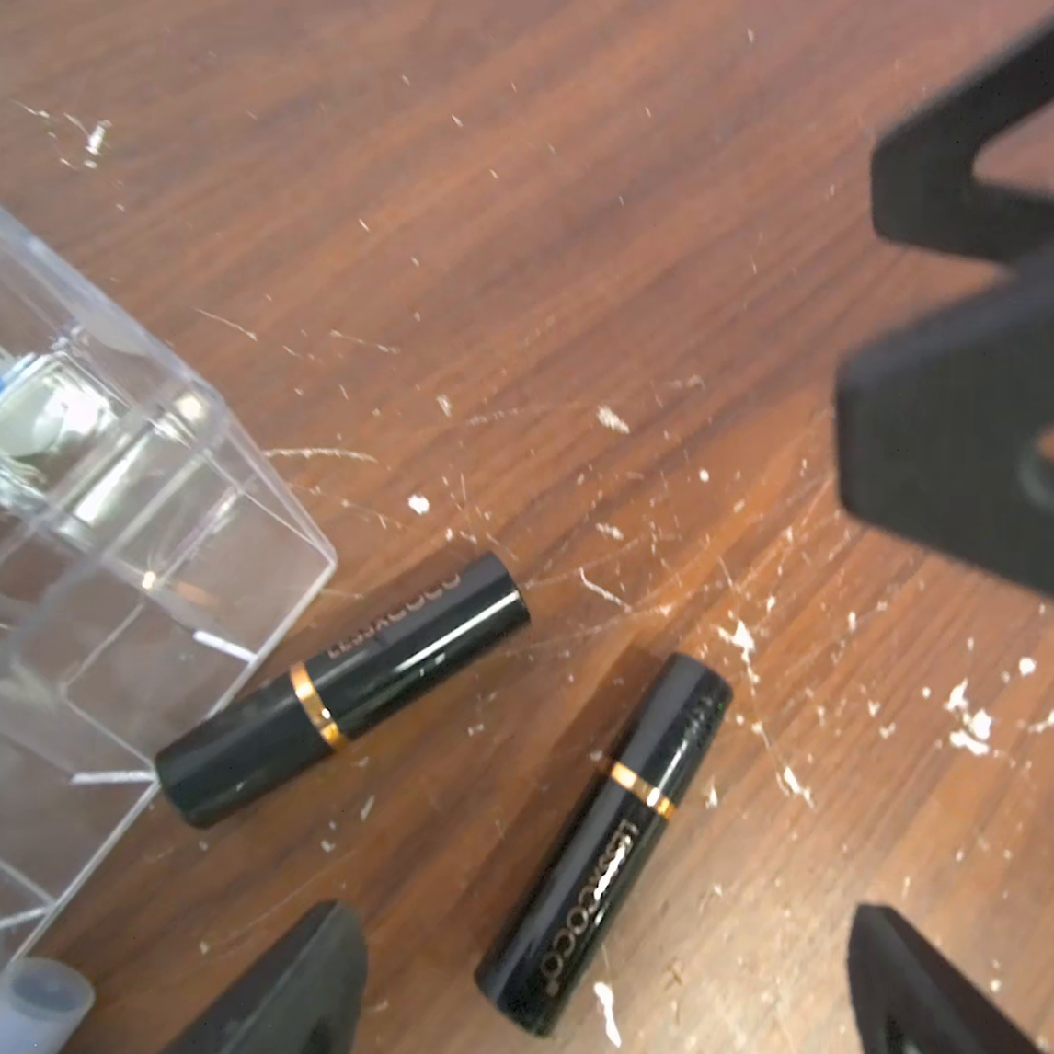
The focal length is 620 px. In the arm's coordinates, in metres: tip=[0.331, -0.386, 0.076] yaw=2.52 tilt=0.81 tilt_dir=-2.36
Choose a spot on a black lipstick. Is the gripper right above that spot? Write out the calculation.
Black lipstick: at (349, 688)
Spot straight below the gripper: (565, 881)
Offset right in the picture ≈ -0.048 m
Offset up in the picture ≈ 0.037 m
Picture right, in the arm's axes = (cos(yaw), sin(yaw)) = (cos(2.52), sin(2.52)) = (-0.813, 0.582)
Picture up, in the arm's axes = (-sin(yaw), cos(yaw)) = (-0.582, -0.813)
Move = offset right · picture right + offset up · picture up = -0.048 · (-0.813, 0.582) + 0.037 · (-0.582, -0.813) = (0.017, -0.058) m
Target = tip + move = (0.331, -0.386) + (0.017, -0.058) = (0.348, -0.444) m
Length of the move = √(0.017² + (-0.058)²) = 0.060 m
Lined up (within 0.02 m)? 0.060 ≥ 0.02, so no
